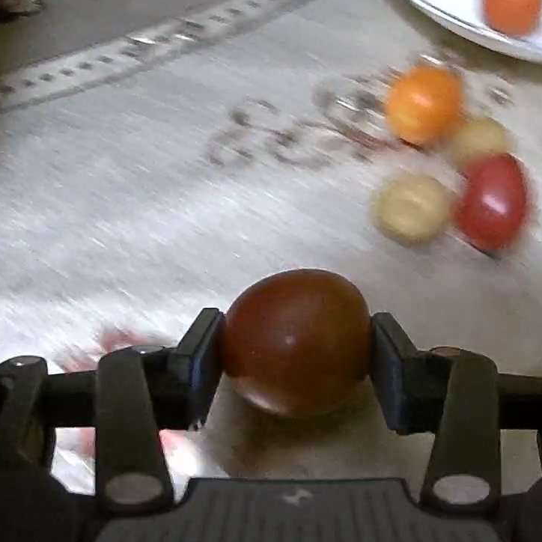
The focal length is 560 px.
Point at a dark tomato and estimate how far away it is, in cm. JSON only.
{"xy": [297, 339], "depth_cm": 12.5}
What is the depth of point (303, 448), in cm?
15.5
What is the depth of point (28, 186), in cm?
21.5
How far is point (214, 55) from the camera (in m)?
0.261
